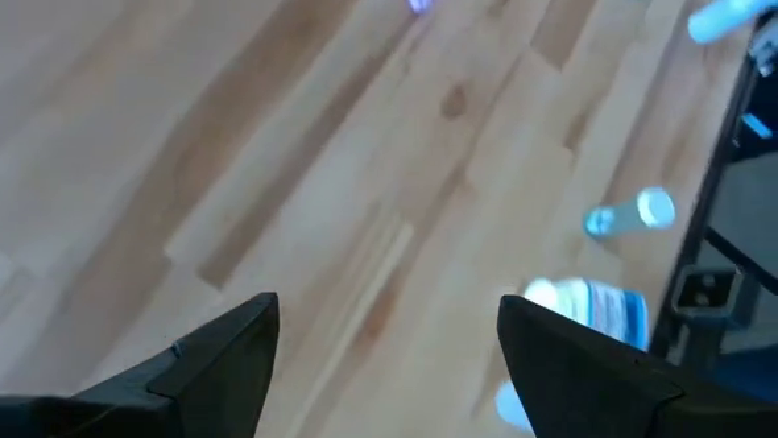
Fingertips to the white cap at (656, 206), what's the distance?
(A) 29 cm (B) 46 cm
Answer:
(A) 29 cm
